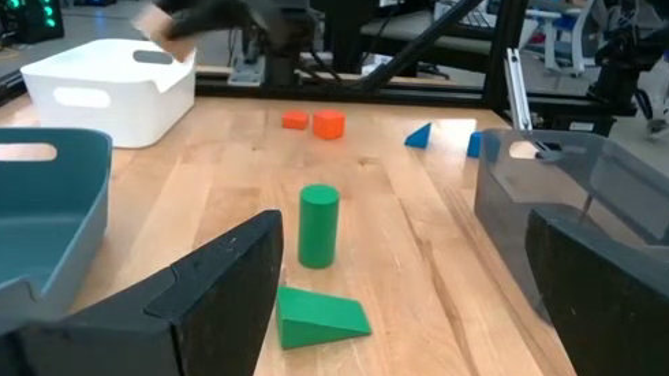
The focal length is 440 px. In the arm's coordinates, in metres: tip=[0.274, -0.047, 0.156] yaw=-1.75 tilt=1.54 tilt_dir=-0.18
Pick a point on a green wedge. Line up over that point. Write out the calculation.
Green wedge: at (321, 317)
Going straight down, the gripper lands: below the picture
Offset right in the picture ~ -0.024 m
Offset up in the picture ~ 0.127 m
Picture right, in the arm's axes = (cos(yaw), sin(yaw)) = (cos(-1.75), sin(-1.75)) = (-0.178, -0.984)
Picture up, in the arm's axes = (-sin(yaw), cos(yaw)) = (0.984, -0.178)
Move = offset right * picture right + offset up * picture up = -0.024 * (-0.178, -0.984) + 0.127 * (0.984, -0.178) = (0.129, 0.001) m
Goal = tip + move = (0.274, -0.047) + (0.129, 0.001) = (0.403, -0.046) m
Distance to move = sqrt(0.129**2 + 0.001**2) = 0.129 m
Lined up already (within 0.02 m)? 0.129 >= 0.02, so no
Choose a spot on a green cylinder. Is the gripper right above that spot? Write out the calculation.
Green cylinder: at (317, 224)
Going straight down, the gripper lands: below the picture
Offset right in the picture ~ -0.034 m
Offset up in the picture ~ 0.191 m
Picture right, in the arm's axes = (cos(yaw), sin(yaw)) = (cos(-1.75), sin(-1.75)) = (-0.178, -0.984)
Picture up, in the arm's axes = (-sin(yaw), cos(yaw)) = (0.984, -0.178)
Move = offset right * picture right + offset up * picture up = -0.034 * (-0.178, -0.984) + 0.191 * (0.984, -0.178) = (0.194, -0.001) m
Goal = tip + move = (0.274, -0.047) + (0.194, -0.001) = (0.468, -0.048) m
Distance to move = sqrt(0.194**2 + (-0.001)**2) = 0.194 m
Lined up (within 0.02 m)? 0.194 >= 0.02, so no
